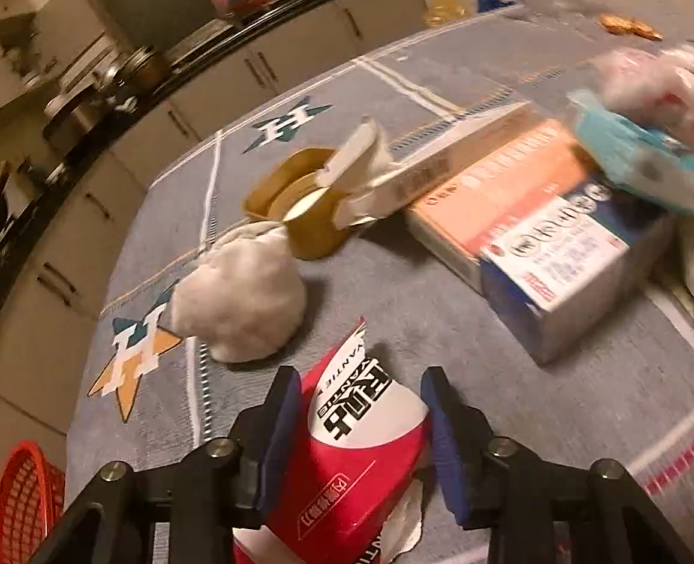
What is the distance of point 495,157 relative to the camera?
0.154 meters

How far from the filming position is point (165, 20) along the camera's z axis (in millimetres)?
1395

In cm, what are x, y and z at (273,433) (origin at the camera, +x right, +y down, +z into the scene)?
(-1.8, 3.7, 8.5)

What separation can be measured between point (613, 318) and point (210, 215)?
0.965 ft

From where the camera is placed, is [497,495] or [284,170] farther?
[284,170]

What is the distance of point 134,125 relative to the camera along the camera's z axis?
123.4 centimetres

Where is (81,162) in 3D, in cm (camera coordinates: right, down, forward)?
(-100.4, -44.7, 107.3)

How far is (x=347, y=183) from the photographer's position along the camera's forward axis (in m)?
0.167

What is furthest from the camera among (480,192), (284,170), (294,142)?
(294,142)

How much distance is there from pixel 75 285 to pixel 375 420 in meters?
1.132

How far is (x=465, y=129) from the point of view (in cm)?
16.0

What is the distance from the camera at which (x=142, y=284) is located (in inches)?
10.88

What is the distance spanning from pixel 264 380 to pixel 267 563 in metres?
0.088

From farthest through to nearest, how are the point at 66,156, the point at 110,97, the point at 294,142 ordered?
the point at 110,97, the point at 66,156, the point at 294,142

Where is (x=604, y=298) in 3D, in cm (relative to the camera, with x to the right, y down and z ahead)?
(8.6, 0.6, 10.2)

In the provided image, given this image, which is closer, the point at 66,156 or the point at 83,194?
the point at 83,194

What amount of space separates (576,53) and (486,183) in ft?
0.805

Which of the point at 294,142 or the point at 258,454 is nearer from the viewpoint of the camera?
the point at 258,454

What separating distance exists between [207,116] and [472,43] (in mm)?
1259

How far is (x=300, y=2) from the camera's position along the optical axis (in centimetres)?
111.2

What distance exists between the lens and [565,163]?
13.7 centimetres

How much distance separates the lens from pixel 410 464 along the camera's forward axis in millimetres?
95

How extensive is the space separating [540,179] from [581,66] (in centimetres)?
19.7
